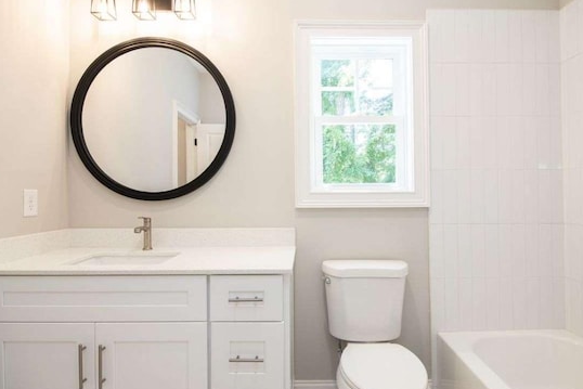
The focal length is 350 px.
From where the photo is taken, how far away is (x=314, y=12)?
1.86 metres

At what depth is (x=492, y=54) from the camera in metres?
1.85

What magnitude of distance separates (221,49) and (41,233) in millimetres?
1252

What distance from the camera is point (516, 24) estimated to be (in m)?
1.86

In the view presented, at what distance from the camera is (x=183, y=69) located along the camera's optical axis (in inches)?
72.8

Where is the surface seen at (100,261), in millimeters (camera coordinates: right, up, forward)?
(-934, -330, 1726)

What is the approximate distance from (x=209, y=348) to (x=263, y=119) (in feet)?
3.70

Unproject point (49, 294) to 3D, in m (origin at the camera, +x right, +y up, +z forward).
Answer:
(-0.90, -0.37, 1.31)

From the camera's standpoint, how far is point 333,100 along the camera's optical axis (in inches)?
79.7

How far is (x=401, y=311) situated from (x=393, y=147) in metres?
0.89

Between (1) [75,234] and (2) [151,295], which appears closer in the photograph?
(2) [151,295]

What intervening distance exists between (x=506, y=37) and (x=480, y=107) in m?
0.40

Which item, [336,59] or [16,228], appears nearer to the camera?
[16,228]

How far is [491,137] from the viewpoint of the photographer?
183 centimetres

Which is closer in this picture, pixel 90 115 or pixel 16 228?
pixel 16 228

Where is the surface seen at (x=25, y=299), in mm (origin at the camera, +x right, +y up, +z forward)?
(-984, -390, 1308)

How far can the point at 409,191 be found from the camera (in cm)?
184

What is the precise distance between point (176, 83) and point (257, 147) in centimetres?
53

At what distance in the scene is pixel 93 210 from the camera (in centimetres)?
186

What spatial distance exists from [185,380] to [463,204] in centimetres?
155

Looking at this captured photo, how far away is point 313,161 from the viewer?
1944 mm
